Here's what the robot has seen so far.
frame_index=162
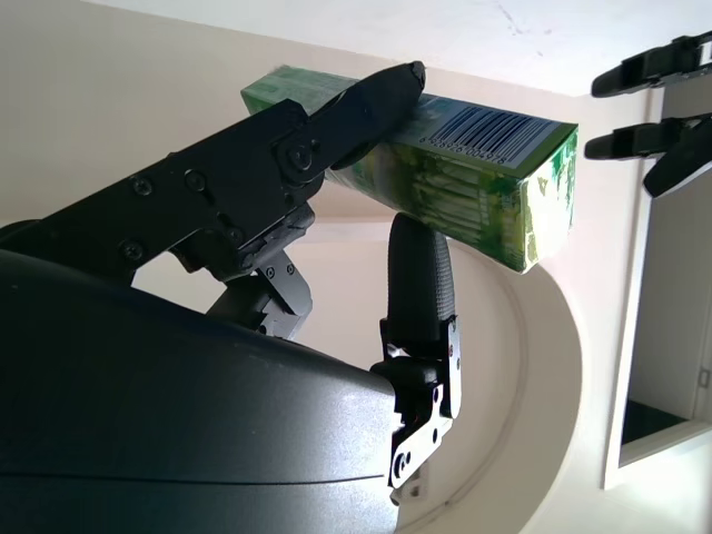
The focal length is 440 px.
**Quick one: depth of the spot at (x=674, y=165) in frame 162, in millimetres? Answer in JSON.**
{"answer_mm": 268}

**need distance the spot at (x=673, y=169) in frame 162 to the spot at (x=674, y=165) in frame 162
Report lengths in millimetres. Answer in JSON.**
{"answer_mm": 3}

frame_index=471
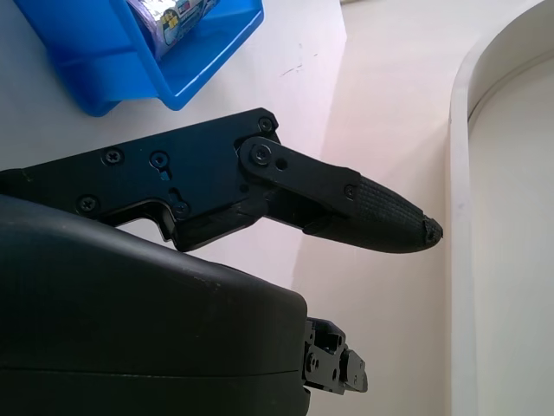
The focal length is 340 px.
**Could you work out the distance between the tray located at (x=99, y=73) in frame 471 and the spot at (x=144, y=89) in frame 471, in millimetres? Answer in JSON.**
{"answer_mm": 30}

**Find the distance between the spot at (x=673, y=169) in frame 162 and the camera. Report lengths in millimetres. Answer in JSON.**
{"answer_mm": 268}

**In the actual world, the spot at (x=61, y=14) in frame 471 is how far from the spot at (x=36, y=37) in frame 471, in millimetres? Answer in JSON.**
{"answer_mm": 34}

